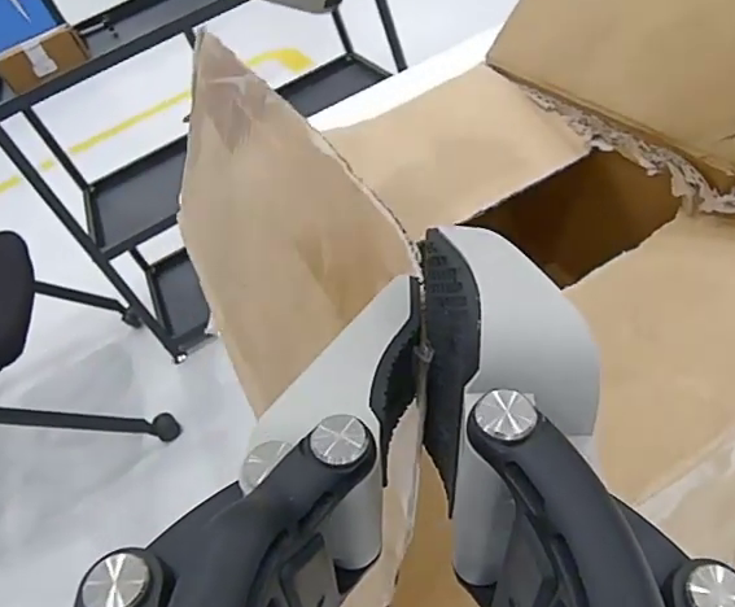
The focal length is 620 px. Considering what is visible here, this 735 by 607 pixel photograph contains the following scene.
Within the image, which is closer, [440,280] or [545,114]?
[440,280]

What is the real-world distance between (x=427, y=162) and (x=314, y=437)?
30.3 centimetres

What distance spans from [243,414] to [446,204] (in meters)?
1.058

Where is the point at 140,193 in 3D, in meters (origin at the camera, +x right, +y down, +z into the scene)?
(-0.547, -0.246, 1.503)

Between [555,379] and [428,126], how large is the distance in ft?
1.064

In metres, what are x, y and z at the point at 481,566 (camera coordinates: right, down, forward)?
(0.016, 0.040, 0.094)

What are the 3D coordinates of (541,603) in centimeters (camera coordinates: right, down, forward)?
(2.0, 3.8, 7.6)

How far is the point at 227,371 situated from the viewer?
1.423 meters

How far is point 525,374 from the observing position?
0.306ft

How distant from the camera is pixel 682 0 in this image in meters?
0.310

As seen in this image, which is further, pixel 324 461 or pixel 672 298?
pixel 672 298

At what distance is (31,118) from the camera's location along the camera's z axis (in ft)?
4.963

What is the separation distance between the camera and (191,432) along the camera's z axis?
133.4 centimetres

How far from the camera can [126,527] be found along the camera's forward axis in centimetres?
122.6

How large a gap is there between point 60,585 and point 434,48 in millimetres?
2032

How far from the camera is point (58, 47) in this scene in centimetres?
121.0

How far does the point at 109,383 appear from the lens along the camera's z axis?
1526 mm

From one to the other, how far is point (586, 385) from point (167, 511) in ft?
4.118

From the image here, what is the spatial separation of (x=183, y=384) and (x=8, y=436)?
17.08 inches

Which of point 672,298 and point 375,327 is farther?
point 672,298

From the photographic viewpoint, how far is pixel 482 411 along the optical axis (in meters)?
0.087

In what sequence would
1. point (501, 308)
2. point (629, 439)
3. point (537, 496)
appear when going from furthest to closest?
point (629, 439) > point (501, 308) > point (537, 496)

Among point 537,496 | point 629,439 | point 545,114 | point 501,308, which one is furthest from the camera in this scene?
point 545,114
